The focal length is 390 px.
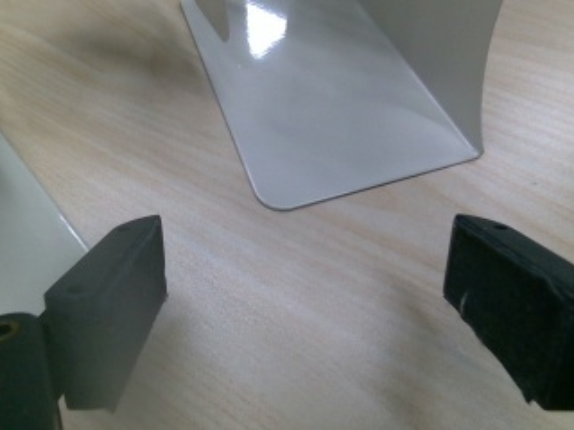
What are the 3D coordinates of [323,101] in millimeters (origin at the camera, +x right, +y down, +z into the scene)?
(15, -46, 158)

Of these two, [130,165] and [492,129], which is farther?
[492,129]

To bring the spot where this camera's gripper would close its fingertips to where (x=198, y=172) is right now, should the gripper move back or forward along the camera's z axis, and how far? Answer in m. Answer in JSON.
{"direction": "forward", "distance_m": 0.023}

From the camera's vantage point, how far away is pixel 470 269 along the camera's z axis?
87 millimetres

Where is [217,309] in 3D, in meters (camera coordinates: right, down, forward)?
(-0.020, 0.027, 0.111)

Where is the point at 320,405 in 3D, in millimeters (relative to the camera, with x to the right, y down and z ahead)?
(8, 49, 100)

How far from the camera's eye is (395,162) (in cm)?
14.4

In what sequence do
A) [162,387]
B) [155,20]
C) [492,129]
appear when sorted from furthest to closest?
[155,20] → [492,129] → [162,387]

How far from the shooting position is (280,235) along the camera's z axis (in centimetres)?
12.5

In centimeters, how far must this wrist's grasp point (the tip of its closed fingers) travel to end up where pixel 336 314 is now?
2.5

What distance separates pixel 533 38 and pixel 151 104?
0.180m

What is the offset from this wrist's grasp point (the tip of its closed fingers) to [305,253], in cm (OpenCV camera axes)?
(0.2, 0.6, 1.0)

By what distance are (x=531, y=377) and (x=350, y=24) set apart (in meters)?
0.167

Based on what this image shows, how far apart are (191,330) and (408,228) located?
75 mm

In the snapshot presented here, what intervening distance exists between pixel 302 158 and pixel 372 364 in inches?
2.86

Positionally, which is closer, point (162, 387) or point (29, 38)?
point (162, 387)

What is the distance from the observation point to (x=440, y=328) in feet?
0.371

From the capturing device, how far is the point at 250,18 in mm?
184

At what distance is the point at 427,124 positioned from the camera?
15.5 centimetres

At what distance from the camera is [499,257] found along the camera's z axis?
0.078 metres

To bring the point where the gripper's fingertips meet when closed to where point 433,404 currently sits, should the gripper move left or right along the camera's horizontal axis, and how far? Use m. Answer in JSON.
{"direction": "right", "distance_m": 0.034}

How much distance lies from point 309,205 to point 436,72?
90 mm

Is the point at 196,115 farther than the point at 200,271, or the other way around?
the point at 196,115

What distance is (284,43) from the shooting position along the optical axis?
17.5 centimetres

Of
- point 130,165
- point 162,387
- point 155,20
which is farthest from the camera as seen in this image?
point 155,20

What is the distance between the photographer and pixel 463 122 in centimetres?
15.7

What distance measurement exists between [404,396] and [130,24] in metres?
0.186
